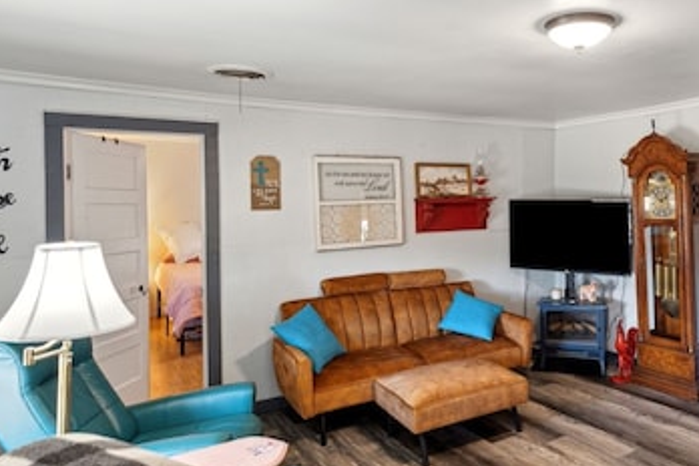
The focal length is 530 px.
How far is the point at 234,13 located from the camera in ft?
7.49

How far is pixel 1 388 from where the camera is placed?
2.45 metres

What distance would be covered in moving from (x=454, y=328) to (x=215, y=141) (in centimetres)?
234

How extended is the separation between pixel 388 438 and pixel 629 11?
9.64 feet

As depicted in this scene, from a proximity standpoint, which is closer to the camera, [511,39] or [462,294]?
[511,39]

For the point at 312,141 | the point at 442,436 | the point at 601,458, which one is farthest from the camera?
the point at 312,141

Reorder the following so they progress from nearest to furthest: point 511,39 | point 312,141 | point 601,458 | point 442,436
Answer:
1. point 511,39
2. point 601,458
3. point 442,436
4. point 312,141

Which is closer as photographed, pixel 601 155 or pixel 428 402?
pixel 428 402

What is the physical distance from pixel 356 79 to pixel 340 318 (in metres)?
1.84

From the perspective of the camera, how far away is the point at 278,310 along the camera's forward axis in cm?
436

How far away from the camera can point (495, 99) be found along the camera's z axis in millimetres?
4016

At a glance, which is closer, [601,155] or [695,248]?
[695,248]

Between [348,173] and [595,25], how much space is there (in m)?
2.76

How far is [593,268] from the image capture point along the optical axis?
4356 millimetres

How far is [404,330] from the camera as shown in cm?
440

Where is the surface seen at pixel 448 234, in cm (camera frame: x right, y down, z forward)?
(97, 1, 499)

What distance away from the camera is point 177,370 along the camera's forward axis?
18.1ft

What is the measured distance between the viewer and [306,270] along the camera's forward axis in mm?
4465

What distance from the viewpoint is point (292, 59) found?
298 centimetres

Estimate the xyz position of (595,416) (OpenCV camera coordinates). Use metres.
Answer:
(1.76, 1.31, 3.59)

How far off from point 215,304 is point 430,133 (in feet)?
7.56

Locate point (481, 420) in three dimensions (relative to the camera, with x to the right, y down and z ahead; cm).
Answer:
(96, 133, 377)

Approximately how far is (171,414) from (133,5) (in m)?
1.98
